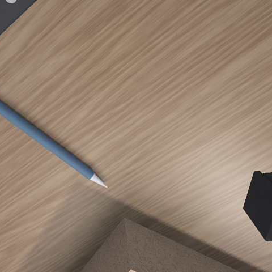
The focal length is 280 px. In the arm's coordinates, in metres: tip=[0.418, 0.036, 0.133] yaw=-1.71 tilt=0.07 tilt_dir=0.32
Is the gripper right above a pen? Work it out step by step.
Pen: pixel (38, 136)
Spot straight below the gripper: (96, 102)
Gap right in the image ≈ -0.041 m
Gap up in the image ≈ -0.021 m
Image right, in the arm's axes = (cos(yaw), sin(yaw)) = (cos(-1.71), sin(-1.71)) = (-0.139, -0.990)
Image up, in the arm's axes = (-sin(yaw), cos(yaw)) = (0.990, -0.139)
Move = gap right * image right + gap up * image up = -0.041 * (-0.139, -0.990) + (-0.021) * (0.990, -0.139) = (-0.015, 0.044) m
Target = tip + move = (0.418, 0.036) + (-0.015, 0.044) = (0.403, 0.080) m
Length of the move = sqrt((-0.015)^2 + 0.044^2) = 0.046 m
Lined up (within 0.02 m)? 0.046 >= 0.02, so no
